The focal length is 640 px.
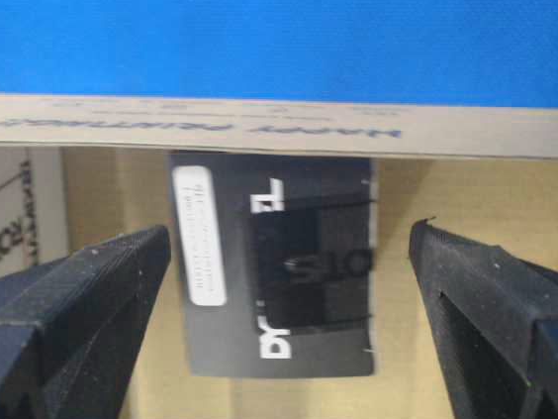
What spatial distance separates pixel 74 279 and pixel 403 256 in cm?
12.1

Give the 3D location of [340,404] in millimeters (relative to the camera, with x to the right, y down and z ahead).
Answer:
(21, 68, 222)

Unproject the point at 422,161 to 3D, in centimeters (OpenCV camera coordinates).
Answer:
(4.3, -1.4, 19.5)

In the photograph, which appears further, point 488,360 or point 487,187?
point 487,187

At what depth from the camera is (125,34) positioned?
18.8 cm

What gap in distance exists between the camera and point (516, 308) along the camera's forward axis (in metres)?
0.10

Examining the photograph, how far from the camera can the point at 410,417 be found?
0.22 metres

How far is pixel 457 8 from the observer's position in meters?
0.18

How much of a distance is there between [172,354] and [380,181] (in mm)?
93

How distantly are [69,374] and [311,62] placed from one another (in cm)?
11.0

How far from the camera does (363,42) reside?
18.5 centimetres

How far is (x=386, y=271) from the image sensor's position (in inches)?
8.11

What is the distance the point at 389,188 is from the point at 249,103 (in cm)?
5.1

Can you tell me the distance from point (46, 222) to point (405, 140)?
0.11m

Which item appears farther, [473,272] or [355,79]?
[355,79]

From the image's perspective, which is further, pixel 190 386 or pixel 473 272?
pixel 190 386

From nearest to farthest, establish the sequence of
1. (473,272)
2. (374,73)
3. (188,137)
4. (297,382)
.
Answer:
(473,272), (188,137), (374,73), (297,382)

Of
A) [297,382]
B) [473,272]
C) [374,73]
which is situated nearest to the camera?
[473,272]

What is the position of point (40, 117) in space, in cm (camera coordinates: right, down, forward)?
(-5.8, -2.2, 15.5)

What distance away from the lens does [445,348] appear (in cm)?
13.0

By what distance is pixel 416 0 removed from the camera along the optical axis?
0.592 ft

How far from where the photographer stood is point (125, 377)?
0.420ft

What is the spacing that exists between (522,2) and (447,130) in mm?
55
